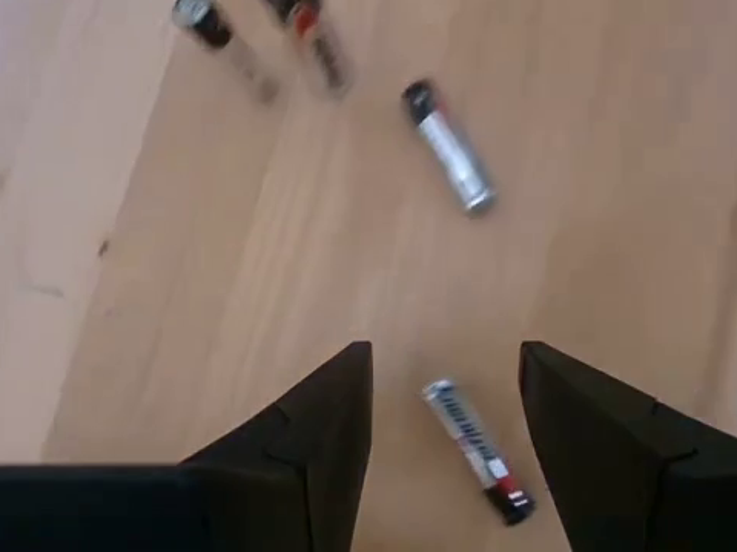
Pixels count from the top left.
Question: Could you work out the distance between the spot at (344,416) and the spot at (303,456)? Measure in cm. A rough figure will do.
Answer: Around 2 cm.

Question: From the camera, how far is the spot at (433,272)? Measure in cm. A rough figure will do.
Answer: Around 15 cm.

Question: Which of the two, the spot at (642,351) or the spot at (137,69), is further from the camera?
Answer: The spot at (137,69).

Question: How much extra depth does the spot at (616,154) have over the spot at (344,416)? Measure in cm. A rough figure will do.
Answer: Around 6 cm.

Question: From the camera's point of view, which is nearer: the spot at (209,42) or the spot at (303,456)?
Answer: The spot at (303,456).

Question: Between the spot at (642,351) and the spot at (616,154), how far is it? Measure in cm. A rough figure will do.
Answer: Around 6 cm.

